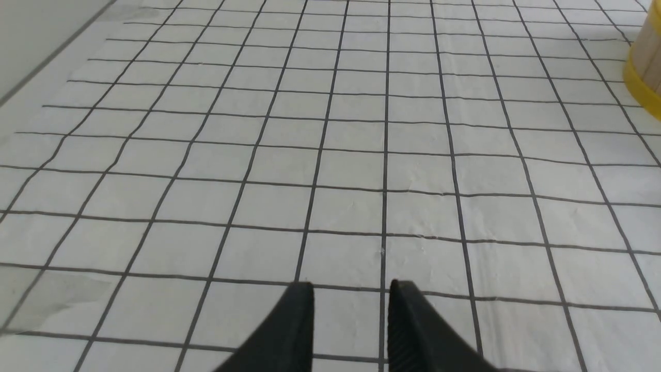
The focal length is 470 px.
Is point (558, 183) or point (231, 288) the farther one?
point (558, 183)

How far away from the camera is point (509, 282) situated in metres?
0.259

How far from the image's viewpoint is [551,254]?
27.3cm

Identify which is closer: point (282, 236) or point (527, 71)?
point (282, 236)

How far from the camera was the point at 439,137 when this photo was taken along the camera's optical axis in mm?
355

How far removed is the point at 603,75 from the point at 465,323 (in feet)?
1.008

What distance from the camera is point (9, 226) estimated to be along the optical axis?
0.288m

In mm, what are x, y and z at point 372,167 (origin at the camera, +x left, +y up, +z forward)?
(-28, 17, 330)

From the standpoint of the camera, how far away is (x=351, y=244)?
278 mm

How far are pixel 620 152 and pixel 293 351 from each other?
1.126 feet

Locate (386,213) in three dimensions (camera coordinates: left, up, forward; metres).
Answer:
(-0.034, -0.014, 0.297)

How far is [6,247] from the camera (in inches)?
10.87

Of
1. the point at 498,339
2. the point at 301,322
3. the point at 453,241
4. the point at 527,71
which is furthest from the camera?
the point at 527,71

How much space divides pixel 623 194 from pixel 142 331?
0.305 meters

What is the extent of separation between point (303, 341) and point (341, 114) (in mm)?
298

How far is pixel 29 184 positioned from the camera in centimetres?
31.7

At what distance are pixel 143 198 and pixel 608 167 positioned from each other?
0.319 metres

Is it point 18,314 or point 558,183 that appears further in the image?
point 558,183

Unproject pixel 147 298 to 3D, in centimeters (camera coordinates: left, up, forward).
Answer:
(10.0, -5.7, 25.2)

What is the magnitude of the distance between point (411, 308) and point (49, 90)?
0.419 meters

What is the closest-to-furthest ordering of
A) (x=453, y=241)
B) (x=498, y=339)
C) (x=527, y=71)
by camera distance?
(x=498, y=339)
(x=453, y=241)
(x=527, y=71)

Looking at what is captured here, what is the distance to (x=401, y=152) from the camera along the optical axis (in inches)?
13.48

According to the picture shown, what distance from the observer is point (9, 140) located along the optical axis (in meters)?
0.353
